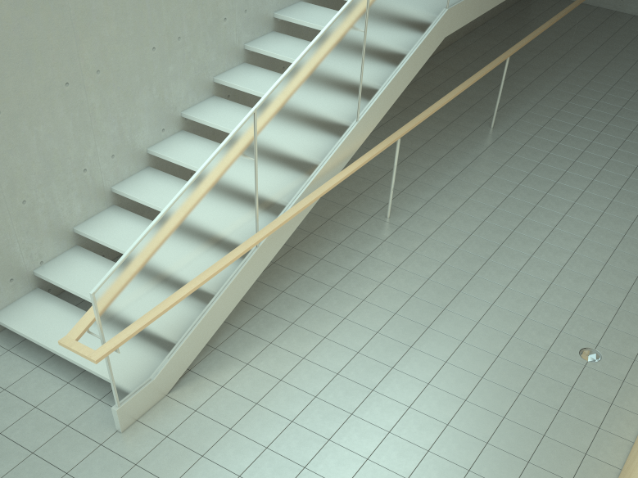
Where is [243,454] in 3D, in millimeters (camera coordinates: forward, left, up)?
(4689, 532, -1455)

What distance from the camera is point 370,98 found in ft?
21.8

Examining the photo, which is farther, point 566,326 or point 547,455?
point 566,326

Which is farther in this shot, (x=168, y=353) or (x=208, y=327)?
(x=208, y=327)

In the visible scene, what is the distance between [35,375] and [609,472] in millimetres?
4328

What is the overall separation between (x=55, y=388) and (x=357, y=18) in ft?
11.8

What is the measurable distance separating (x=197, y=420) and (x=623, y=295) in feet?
13.6

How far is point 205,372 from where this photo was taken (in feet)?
17.7

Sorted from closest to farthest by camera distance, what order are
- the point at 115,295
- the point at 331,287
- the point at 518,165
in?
1. the point at 115,295
2. the point at 331,287
3. the point at 518,165

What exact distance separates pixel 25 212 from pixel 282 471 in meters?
2.86

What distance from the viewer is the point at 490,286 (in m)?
6.60

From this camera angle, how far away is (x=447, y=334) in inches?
235

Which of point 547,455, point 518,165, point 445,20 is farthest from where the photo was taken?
point 518,165

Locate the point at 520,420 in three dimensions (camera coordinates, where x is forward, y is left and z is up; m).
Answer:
(5.12, -1.53, -1.32)

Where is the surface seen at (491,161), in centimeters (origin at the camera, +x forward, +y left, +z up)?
(876, -200, 84)

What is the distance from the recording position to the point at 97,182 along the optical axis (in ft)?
20.6

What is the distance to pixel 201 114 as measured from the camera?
22.8 feet

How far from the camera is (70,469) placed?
450cm

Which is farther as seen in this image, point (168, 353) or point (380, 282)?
point (380, 282)

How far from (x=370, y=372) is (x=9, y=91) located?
3.22 meters

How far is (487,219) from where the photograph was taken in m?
7.63

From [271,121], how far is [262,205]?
0.60m

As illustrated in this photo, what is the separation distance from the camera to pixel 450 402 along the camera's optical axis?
526 centimetres
